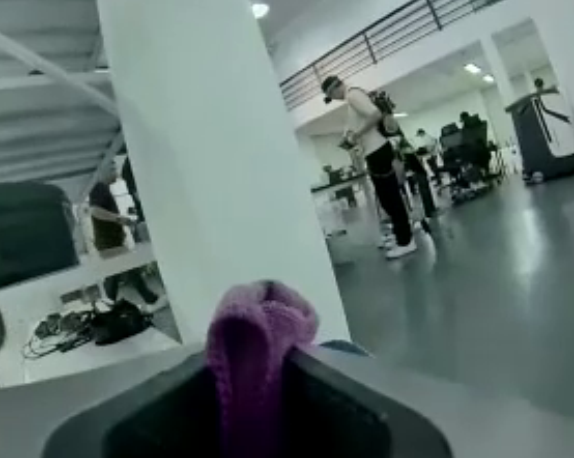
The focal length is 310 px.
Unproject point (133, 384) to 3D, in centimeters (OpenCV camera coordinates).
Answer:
(-3.9, 4.1, 7.3)

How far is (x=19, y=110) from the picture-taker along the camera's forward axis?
0.554 meters

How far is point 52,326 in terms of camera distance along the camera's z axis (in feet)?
4.469

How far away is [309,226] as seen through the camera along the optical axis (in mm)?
576

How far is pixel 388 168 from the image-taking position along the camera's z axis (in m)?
2.494

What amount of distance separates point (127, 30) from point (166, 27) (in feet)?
0.275

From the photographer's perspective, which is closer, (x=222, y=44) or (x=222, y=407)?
(x=222, y=407)

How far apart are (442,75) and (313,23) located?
2847mm

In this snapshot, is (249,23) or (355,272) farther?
(355,272)

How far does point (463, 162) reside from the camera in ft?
13.246

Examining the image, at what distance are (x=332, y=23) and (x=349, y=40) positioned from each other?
0.573 meters

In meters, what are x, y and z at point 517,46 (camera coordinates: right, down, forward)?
(3.536, -2.612, 3.723)

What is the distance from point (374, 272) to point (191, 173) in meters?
2.244

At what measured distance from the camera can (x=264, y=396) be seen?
0.091 meters

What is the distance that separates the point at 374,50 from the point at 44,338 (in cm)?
613.6

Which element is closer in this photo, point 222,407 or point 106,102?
point 222,407

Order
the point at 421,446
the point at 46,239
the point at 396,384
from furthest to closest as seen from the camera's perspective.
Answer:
1. the point at 46,239
2. the point at 396,384
3. the point at 421,446

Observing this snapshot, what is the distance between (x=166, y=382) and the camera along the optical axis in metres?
0.076

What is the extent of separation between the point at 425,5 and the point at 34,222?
589.8cm

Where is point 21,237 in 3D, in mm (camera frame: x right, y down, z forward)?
(-582, 33, 560)

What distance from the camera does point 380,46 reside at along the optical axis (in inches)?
198.81

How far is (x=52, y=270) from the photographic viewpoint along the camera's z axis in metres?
0.617

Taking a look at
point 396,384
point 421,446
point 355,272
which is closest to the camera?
point 421,446
